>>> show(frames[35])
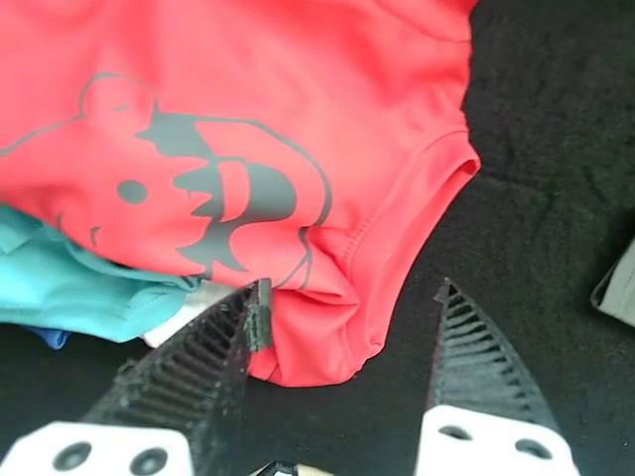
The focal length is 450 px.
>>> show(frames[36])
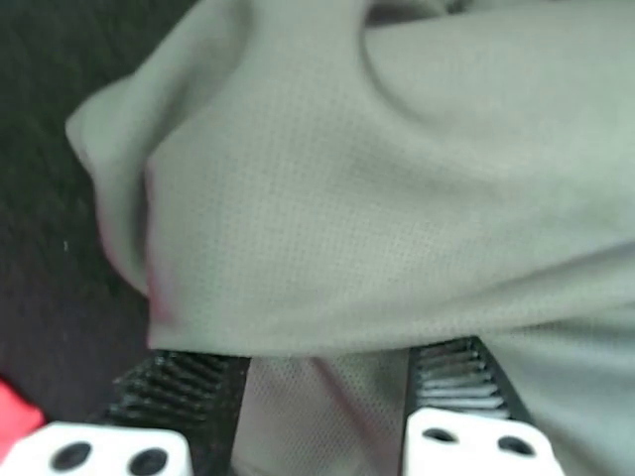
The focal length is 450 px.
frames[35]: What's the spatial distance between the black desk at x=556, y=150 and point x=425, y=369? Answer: The distance is about 16.2 cm.
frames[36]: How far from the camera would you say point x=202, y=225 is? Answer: About 12.3 cm from the camera.
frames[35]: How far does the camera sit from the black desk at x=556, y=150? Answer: 28.1 cm.
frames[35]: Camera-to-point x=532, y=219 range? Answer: Depth: 28.8 cm.
